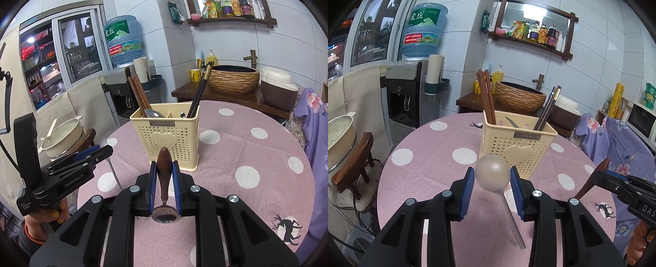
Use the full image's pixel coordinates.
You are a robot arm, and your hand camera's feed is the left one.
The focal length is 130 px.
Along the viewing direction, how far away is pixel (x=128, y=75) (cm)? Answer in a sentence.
Judging by eye, pixel (x=128, y=75) is 73.6 centimeters from the camera.

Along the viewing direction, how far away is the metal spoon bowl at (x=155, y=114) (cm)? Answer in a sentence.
Judging by eye, the metal spoon bowl at (x=155, y=114) is 26.3 centimeters from the camera.

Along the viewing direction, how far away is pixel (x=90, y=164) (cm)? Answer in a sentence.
Judging by eye, pixel (x=90, y=164) is 14.0 centimeters from the camera.

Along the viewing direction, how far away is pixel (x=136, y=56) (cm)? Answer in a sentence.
Judging by eye, pixel (x=136, y=56) is 78.5 centimeters from the camera.

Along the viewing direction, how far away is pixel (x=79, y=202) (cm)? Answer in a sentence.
Judging by eye, pixel (x=79, y=202) is 26.4 centimeters from the camera.

